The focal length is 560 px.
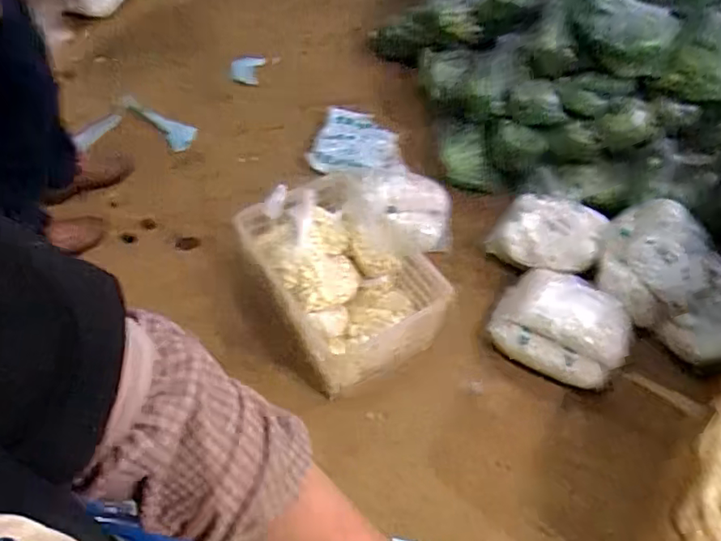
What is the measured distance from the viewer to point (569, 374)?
4.359ft

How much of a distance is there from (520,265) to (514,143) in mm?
380

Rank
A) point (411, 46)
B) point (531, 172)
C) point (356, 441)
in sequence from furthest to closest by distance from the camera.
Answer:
point (411, 46) > point (531, 172) > point (356, 441)

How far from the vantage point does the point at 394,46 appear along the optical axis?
1.98 m

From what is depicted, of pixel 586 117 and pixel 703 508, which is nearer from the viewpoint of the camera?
pixel 703 508

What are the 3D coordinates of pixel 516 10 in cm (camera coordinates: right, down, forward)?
(50.9, -85.0, 185.0)

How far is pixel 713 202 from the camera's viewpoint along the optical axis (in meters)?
1.56

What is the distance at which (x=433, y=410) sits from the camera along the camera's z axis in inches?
51.05

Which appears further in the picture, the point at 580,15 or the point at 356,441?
the point at 580,15

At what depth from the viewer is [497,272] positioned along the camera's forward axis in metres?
1.50

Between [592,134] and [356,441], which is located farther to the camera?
[592,134]

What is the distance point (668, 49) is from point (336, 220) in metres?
0.92

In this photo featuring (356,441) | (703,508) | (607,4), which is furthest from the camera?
(607,4)

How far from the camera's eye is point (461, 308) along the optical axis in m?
1.43

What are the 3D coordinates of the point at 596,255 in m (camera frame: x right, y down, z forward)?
(0.584, -0.037, 1.400)

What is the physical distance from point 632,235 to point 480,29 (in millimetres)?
905

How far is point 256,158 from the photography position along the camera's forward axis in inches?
68.75

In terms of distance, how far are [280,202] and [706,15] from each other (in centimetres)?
112.3

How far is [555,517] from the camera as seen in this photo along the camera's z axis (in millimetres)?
1178

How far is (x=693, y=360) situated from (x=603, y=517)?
0.47 m

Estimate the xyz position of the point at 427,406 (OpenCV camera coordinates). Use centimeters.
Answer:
(15.4, 31.8, 129.7)

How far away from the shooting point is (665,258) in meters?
1.33

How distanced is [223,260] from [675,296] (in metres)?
1.12
